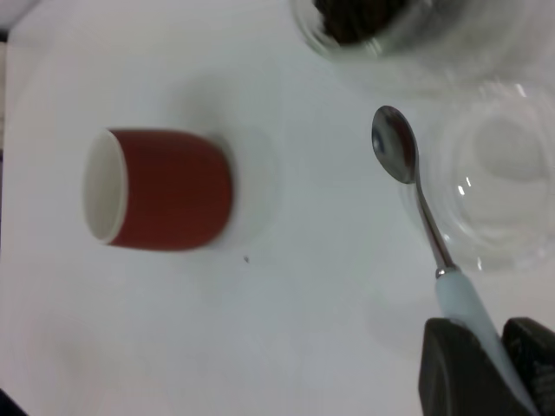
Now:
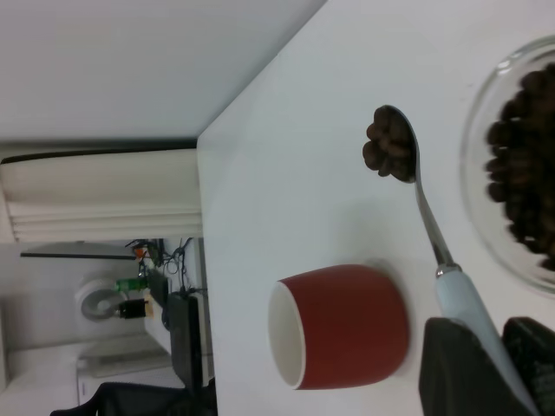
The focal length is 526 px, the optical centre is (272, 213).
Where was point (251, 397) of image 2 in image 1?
[40, 313]
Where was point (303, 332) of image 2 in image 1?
[129, 179]
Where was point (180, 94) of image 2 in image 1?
out of view
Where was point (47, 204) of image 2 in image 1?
out of view
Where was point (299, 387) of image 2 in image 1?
[111, 243]
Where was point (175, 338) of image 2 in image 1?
out of view
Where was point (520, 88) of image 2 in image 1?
out of view
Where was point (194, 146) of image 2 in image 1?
[6, 41]
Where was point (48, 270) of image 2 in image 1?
out of view
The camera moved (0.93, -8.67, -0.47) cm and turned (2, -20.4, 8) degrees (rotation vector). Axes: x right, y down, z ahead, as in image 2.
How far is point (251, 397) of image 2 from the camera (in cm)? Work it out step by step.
Same point in image 1: (40, 313)
Lens distortion: small
With the camera's turn undone = (40, 313) rotated by (-2, 20.4, -8) degrees = (255, 340)
Shift in y = 340 - 397 = -57 px
Pixels from centre = 340 - 213 = 127 px
Depth = (focal length * move down - pixels from centre * move ahead) / shift = (526 * (-8.67) - 127 * (-0.47)) / (-57) = (-4560.42 - (-59.69)) / (-57) = -4500.73 / (-57) = 79.0 cm
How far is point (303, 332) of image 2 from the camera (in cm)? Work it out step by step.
Same point in image 1: (129, 179)
Lens distortion: small
With the camera's turn undone = (129, 179) rotated by (-2, 20.4, -8) degrees = (317, 205)
Shift in y = 205 - 332 = -127 px
Pixels from centre = 205 - 213 = -8 px
Depth = (focal length * move down - pixels from centre * move ahead) / shift = (526 * (-8.67) - (-8) * (-0.47)) / (-127) = (-4560.42 - 3.76) / (-127) = -4564.18 / (-127) = 35.9 cm
